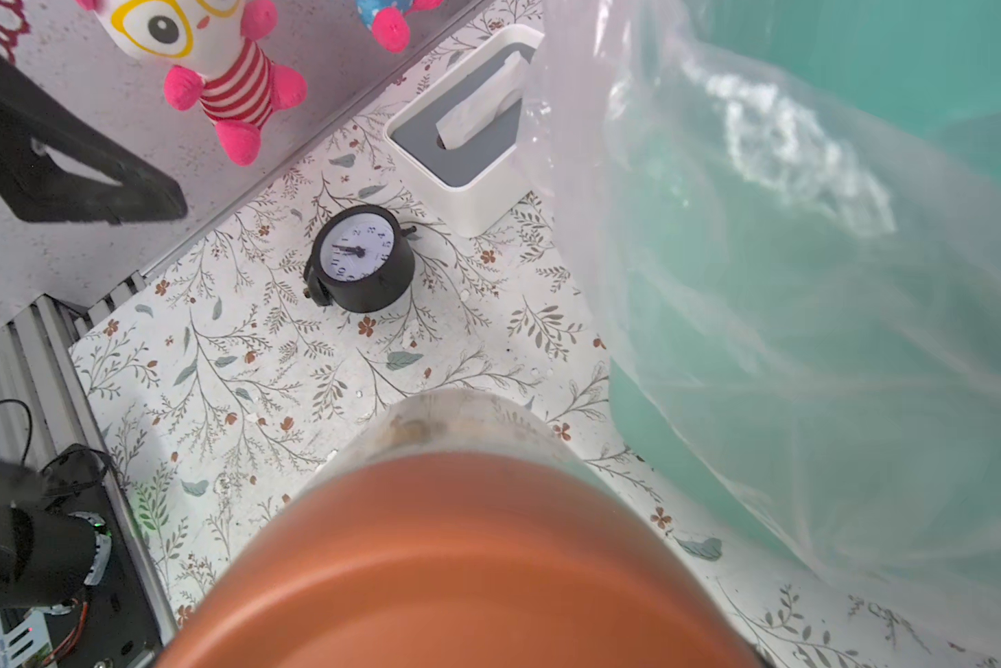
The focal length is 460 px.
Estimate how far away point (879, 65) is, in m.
0.22
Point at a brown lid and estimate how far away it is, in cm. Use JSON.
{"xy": [456, 620], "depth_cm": 5.8}
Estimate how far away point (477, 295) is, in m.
0.41
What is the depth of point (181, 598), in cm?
35.7
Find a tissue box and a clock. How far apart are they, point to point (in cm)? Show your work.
Tissue box: pixel (470, 182), depth ~ 39.0 cm
Clock: pixel (360, 268), depth ~ 40.2 cm
Offset in the image plane ~ 11.6 cm
Depth offset = 40.2 - 39.0 = 1.2 cm
Straight-line distance = sqrt(offset in the image plane**2 + depth offset**2) = sqrt(11.6**2 + 1.2**2) = 11.7 cm
